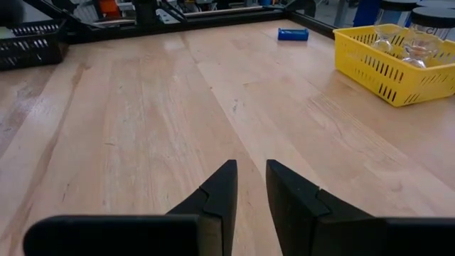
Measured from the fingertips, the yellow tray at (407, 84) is 25.1 cm away.
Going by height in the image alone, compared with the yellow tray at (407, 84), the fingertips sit lower.
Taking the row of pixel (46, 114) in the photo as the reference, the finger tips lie below it.
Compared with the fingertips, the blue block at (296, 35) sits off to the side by 12.6 cm right.
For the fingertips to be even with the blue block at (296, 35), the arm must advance 41.7 cm.
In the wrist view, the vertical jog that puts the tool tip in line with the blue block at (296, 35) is 6.8 cm up.
